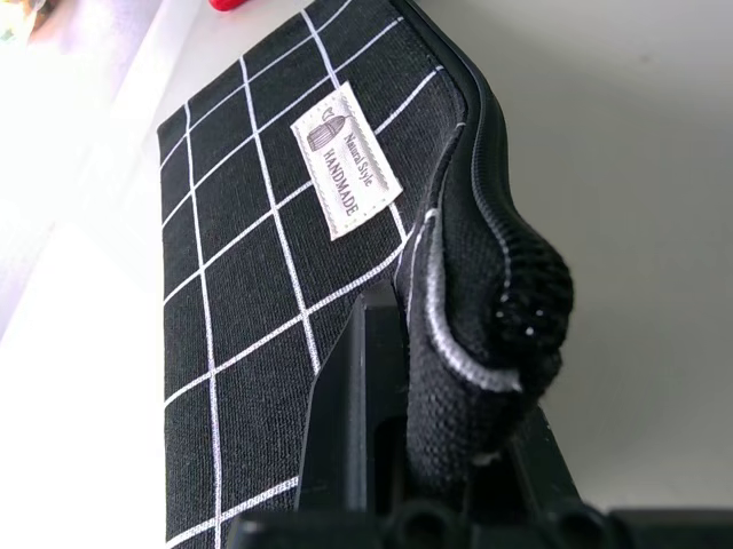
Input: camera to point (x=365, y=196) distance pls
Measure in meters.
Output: 0.123 meters
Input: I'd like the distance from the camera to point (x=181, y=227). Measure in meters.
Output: 0.166 meters
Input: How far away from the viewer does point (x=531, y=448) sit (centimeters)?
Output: 6.2 centimeters
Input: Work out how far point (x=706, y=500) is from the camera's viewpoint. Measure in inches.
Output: 2.8 inches
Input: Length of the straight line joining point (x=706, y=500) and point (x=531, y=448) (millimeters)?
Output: 36 millimeters
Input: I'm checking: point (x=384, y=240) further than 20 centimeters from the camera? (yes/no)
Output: no
